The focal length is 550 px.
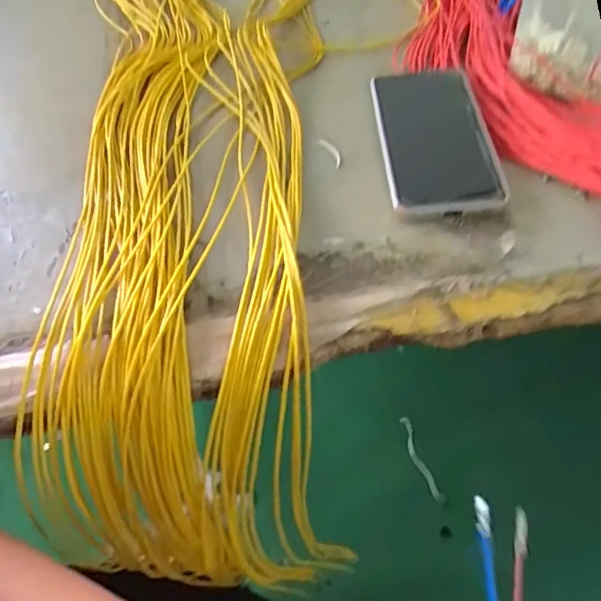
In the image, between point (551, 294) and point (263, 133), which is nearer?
point (551, 294)

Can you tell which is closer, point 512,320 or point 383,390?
point 512,320

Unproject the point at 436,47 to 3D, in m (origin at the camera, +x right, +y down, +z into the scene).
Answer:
(0.120, -0.223, 0.485)

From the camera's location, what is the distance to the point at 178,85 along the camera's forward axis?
46.0 cm

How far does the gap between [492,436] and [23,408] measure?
1.00 metres

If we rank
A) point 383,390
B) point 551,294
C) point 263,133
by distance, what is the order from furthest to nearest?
1. point 383,390
2. point 263,133
3. point 551,294

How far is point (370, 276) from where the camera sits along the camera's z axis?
0.33 m

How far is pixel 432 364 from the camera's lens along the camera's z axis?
3.491ft

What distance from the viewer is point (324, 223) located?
36.8cm

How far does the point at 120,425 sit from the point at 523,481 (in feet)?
3.33

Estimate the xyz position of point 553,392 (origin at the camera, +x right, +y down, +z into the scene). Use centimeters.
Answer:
(50.2, 18.3, 108.8)

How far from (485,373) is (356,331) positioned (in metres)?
0.86

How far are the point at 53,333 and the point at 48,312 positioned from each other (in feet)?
0.04

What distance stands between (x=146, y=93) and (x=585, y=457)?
1.04m

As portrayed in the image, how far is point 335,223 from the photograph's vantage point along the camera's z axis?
14.30 inches

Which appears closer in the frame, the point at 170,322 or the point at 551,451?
the point at 170,322

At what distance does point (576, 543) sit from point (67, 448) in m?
1.07

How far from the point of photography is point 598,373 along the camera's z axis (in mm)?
1082

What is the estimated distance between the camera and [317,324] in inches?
12.12

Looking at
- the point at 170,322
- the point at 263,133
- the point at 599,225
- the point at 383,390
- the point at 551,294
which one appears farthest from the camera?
the point at 383,390

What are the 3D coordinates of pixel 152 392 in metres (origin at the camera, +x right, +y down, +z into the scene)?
(-0.075, 0.047, 0.279)

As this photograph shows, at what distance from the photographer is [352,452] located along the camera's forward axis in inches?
42.77

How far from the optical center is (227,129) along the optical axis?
0.43 metres
